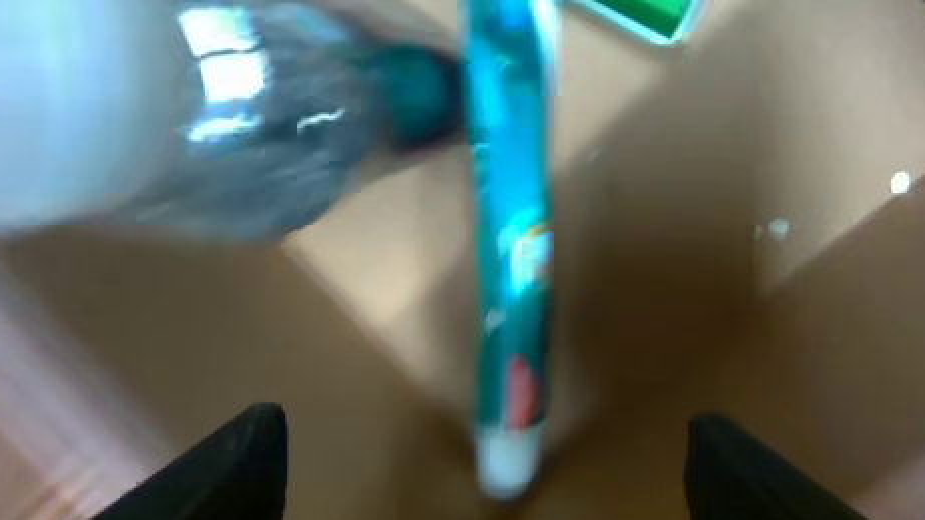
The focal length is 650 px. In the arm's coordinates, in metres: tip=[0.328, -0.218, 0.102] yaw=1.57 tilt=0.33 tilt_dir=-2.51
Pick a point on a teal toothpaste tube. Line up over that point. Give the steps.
Teal toothpaste tube: at (510, 221)
Going straight down, the gripper lands at: (551, 269)
Gap right in the image ≈ -0.010 m
Gap up in the image ≈ 0.014 m
Image right, in the arm's axes = (cos(yaw), sin(yaw)) = (cos(1.57), sin(1.57)) = (0.001, 1.000)
Image up, in the arm's axes = (-sin(yaw), cos(yaw)) = (-1.000, 0.001)
Move = gap right · image right + gap up · image up = -0.010 · (0.001, 1.000) + 0.014 · (-1.000, 0.001) = (-0.014, -0.010) m
Goal = tip + move = (0.328, -0.218) + (-0.014, -0.010) = (0.314, -0.228) m
Length of the move = √((-0.014)² + (-0.010)²) = 0.017 m
Already lined up (within 0.02 m)? 0.017 < 0.02, so yes
